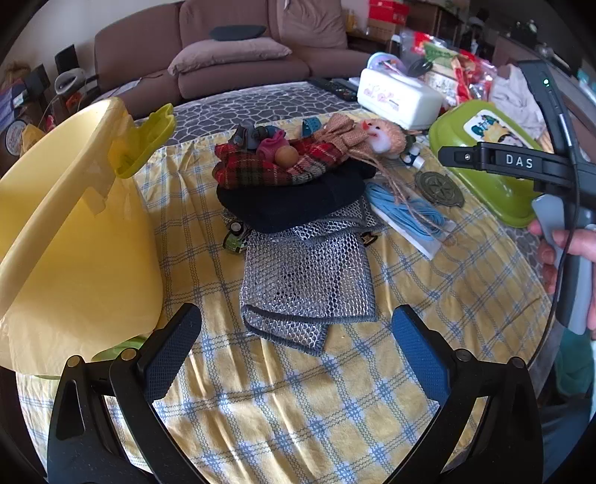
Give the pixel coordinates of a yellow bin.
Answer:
(71, 239)

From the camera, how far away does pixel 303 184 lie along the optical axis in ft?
0.702

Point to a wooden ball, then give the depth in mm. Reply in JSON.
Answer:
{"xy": [285, 155], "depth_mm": 206}

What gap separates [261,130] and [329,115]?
26.8 cm

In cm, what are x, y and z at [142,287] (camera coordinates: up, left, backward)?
(-3.3, 10.7, -13.3)

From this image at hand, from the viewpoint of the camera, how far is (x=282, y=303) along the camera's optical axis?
0.176m

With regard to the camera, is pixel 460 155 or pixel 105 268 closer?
pixel 105 268

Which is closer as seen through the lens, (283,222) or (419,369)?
(419,369)

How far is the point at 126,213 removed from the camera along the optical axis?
0.117 metres

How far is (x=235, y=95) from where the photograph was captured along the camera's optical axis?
0.487 metres

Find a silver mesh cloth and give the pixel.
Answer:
[308, 283]

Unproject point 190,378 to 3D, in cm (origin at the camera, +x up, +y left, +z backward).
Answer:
(-10.5, 8.1, -13.9)

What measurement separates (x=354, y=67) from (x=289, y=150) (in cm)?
124.5

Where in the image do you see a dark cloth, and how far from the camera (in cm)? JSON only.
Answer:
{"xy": [295, 203], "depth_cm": 19.4}

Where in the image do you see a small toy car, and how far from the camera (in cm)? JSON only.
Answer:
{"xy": [235, 237], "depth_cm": 19.9}

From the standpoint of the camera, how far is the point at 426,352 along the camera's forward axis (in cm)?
7.0

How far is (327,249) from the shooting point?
210 mm

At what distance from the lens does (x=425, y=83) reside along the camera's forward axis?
21.11 inches

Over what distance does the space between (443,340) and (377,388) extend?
0.105 m

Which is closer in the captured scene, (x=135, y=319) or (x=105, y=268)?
(x=105, y=268)

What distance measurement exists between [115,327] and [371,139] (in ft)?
0.987

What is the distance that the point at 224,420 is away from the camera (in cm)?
12.6
